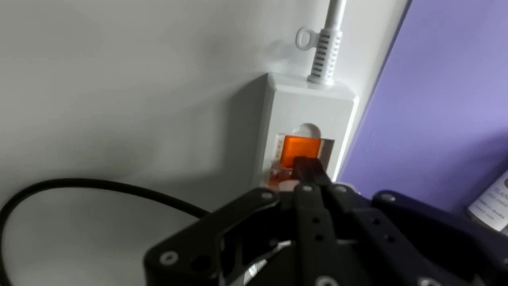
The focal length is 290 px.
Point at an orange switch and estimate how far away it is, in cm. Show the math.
Pixel: (300, 146)
Edges: (282, 150), (317, 154)
Apparent size = √((317 - 282)² + (154 - 150)²) = 35 px
True size ≈ 2.1 cm
Distance = focal length × true size / apparent size = 290 × 2.1 / 35 = 17.4 cm
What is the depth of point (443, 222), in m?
0.104
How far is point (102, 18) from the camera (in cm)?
17.5
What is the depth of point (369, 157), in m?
0.212
